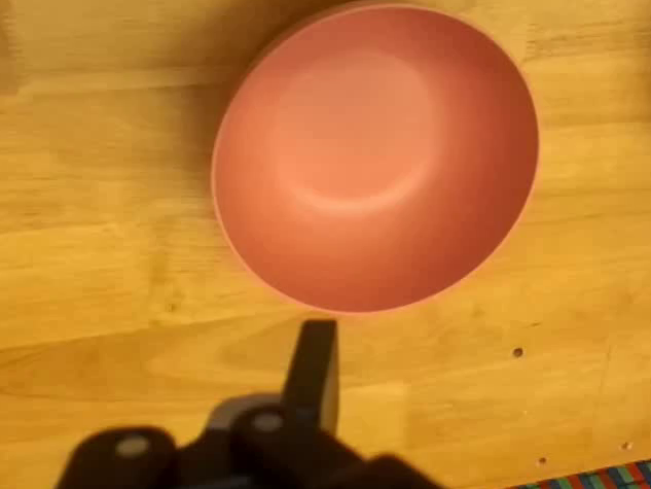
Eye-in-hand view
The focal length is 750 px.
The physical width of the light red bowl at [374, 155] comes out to 16.6 cm.
